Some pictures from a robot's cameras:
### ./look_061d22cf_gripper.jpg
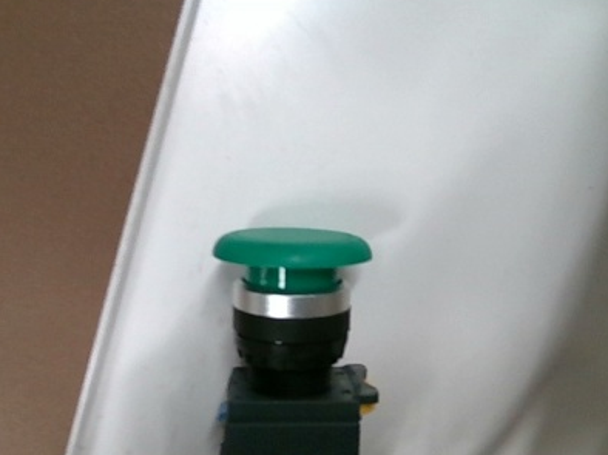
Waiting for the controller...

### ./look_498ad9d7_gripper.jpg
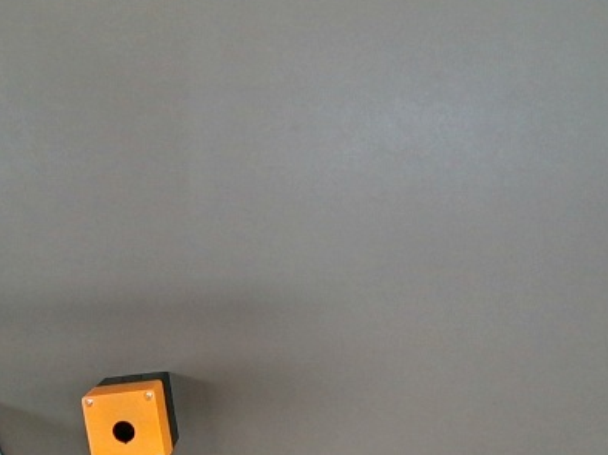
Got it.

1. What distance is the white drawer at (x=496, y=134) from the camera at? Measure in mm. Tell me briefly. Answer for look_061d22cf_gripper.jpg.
230 millimeters, roughly.
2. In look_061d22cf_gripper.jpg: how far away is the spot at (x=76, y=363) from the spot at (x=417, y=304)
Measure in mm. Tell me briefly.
About 146 millimeters, straight-line.
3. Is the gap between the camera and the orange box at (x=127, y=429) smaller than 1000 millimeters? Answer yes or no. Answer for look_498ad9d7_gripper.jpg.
yes
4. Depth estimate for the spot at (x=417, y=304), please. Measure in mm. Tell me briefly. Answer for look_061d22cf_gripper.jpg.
Depth: 231 millimeters.
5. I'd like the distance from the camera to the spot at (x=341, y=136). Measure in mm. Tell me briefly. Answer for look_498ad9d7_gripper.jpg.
About 604 millimeters.
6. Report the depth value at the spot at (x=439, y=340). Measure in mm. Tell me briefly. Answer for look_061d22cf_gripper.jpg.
The depth is 232 millimeters.
